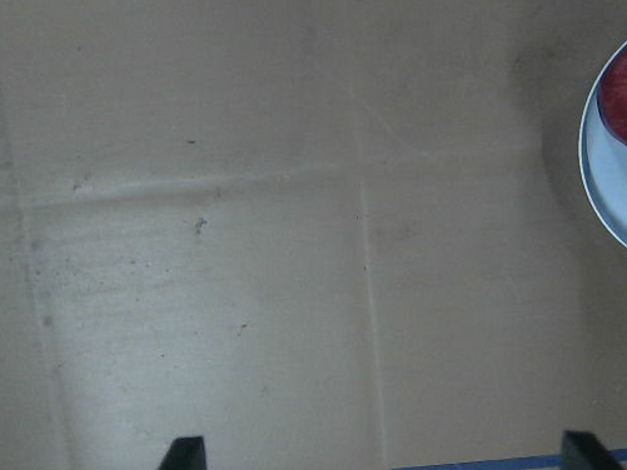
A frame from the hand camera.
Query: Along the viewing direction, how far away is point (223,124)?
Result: About 16.6 in
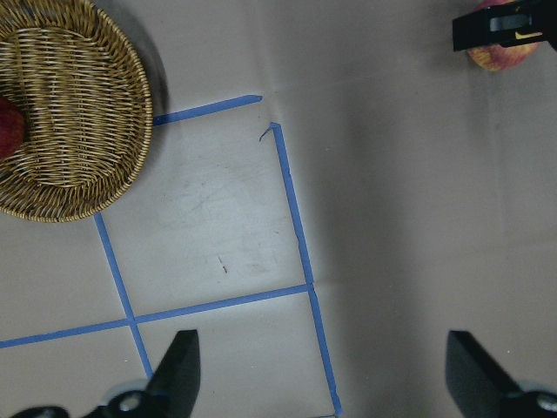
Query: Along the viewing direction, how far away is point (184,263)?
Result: About 19.9 in
